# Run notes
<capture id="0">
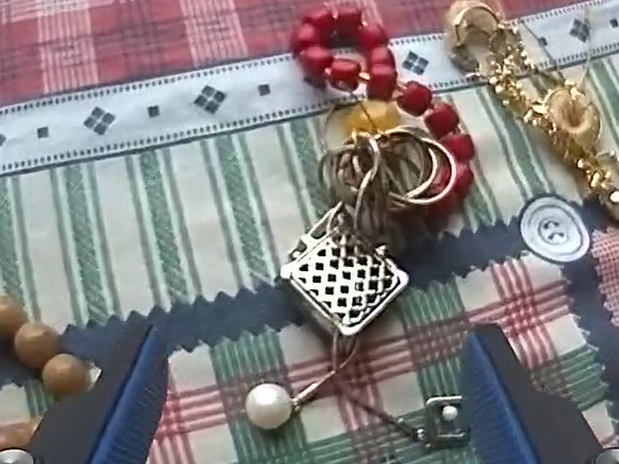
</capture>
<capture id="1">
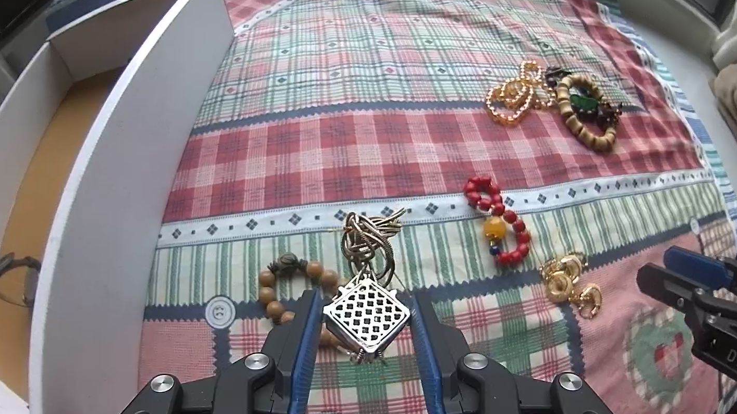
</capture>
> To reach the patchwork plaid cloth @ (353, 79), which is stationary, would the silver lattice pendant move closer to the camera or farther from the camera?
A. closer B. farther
B
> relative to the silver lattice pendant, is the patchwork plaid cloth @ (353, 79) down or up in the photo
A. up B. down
A
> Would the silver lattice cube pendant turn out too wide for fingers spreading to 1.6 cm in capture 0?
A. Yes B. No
A
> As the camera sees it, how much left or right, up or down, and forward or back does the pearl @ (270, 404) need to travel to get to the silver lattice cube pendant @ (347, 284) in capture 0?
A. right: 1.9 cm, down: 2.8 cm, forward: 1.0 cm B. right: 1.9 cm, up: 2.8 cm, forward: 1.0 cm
B
